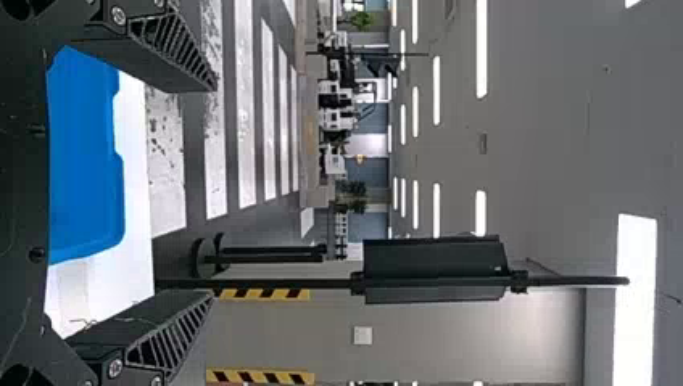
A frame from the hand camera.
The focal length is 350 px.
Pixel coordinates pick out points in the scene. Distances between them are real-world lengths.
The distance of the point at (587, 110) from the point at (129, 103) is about 2.71 m.
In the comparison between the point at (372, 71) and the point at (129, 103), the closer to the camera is the point at (129, 103).
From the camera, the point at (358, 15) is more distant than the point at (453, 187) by 4.39 m.
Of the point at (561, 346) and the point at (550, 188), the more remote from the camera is the point at (550, 188).
